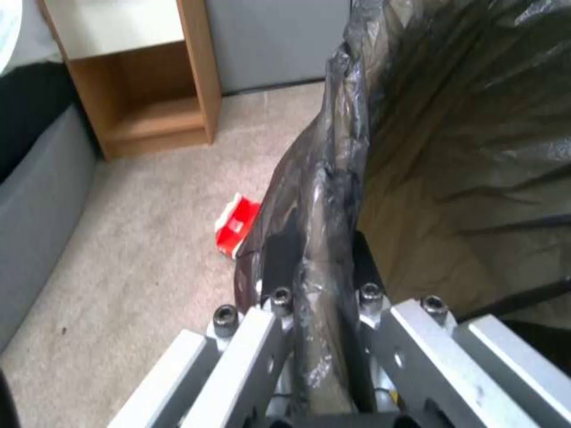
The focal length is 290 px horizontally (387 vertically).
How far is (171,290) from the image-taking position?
665 mm

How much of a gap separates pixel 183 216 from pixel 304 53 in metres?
0.749

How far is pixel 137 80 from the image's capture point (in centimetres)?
119.0

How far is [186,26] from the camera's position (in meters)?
0.857

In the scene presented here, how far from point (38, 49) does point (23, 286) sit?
0.472m

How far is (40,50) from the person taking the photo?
776mm

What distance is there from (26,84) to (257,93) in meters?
0.773

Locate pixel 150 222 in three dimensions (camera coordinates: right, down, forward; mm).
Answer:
(-374, 15, 813)

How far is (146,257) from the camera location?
733mm

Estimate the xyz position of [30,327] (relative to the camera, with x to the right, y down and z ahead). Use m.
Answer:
(-0.559, 0.187, 0.635)

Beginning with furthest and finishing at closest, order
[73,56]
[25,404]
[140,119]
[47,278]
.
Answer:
[140,119]
[73,56]
[47,278]
[25,404]

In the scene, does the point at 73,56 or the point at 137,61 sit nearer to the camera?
the point at 73,56

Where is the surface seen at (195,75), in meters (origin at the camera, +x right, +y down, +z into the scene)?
(-0.284, -0.331, 0.924)

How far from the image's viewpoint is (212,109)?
1078 mm

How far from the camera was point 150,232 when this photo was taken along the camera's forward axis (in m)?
0.789

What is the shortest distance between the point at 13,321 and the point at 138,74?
2.685 feet

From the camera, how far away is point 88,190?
35.68 inches

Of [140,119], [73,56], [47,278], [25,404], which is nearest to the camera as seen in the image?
[25,404]

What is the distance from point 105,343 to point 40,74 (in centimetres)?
59.8

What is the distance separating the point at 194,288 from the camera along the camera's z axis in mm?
666

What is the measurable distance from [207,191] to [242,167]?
4.98 inches

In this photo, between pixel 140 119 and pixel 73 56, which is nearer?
pixel 73 56

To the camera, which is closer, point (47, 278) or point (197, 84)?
point (47, 278)
